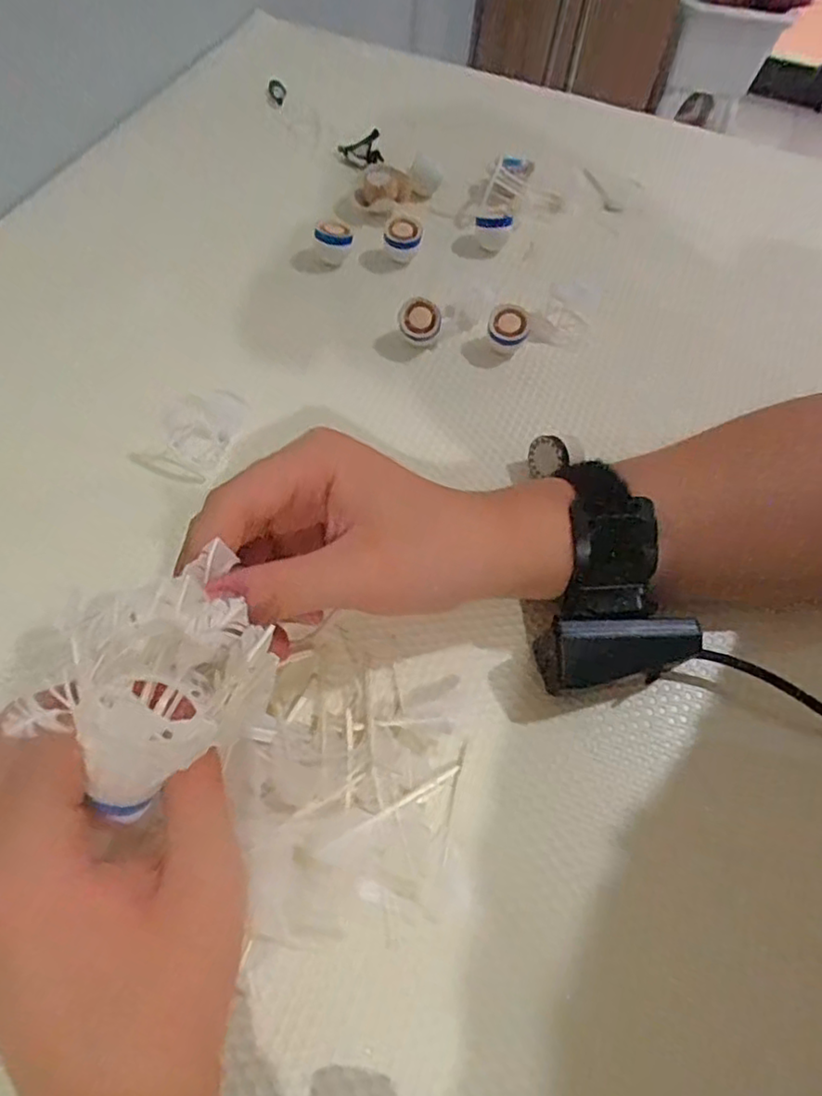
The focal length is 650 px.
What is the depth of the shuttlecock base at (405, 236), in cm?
44.7
